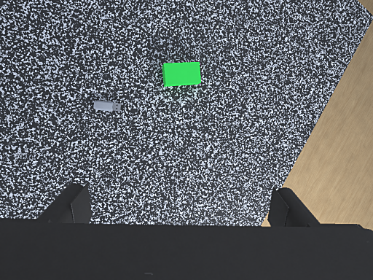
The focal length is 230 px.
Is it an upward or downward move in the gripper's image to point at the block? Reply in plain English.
Up, as the camera sees it.

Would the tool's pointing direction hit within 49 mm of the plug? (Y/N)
N

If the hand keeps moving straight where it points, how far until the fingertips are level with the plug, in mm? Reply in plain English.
239 mm from the fingertips.

